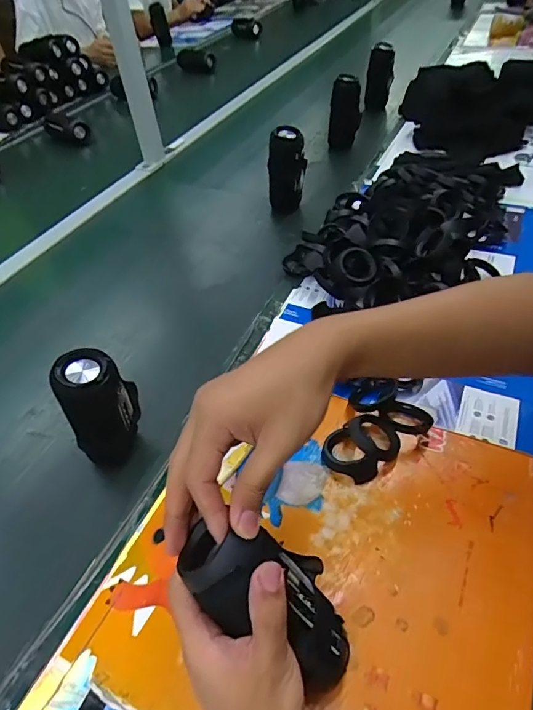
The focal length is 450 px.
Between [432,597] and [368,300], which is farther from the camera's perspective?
[368,300]

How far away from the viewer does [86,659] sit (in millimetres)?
392

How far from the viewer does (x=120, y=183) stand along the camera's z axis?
44.75 inches

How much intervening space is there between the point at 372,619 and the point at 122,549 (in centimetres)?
25.1

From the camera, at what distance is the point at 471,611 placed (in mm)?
399

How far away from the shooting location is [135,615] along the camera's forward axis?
41.6cm

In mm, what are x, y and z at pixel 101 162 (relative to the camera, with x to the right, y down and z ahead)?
(-647, -756, 1766)

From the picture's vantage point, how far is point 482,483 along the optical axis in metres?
0.48

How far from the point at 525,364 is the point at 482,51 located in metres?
1.65

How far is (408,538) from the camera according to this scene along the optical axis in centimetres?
44.6

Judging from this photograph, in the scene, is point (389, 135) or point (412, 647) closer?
point (412, 647)

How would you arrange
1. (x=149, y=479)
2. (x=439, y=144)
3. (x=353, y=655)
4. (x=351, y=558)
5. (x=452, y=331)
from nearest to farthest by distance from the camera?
(x=452, y=331) < (x=353, y=655) < (x=351, y=558) < (x=149, y=479) < (x=439, y=144)

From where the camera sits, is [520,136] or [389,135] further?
[389,135]

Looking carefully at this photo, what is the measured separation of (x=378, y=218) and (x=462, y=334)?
0.42 metres

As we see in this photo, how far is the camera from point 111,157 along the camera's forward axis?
1758mm

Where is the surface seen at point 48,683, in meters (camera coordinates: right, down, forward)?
(-0.186, 0.281, 0.385)

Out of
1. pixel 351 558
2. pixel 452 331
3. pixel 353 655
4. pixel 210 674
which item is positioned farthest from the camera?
pixel 351 558

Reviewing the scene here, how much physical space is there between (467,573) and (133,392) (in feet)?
1.30

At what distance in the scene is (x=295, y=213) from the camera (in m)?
0.92

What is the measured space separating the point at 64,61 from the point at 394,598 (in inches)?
72.77

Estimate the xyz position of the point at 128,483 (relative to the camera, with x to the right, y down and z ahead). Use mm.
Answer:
(-171, 158, 555)

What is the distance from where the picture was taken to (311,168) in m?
1.11

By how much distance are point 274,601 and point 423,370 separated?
0.20m
